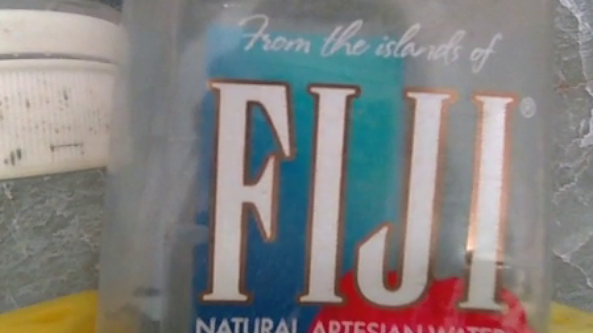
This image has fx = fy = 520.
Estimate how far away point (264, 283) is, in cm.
5.4
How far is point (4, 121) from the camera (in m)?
0.065
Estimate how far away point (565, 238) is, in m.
0.107
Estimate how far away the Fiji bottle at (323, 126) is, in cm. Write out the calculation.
True size ~ 4.8 cm
Edge pixels: (118, 124), (546, 130)
Size in the image = sqrt((546 - 118)**2 + (130 - 124)**2) = 428 px
Distance from the camera = focal length * true size / size in the image = 520 * 4.8 / 428 = 5.8 cm
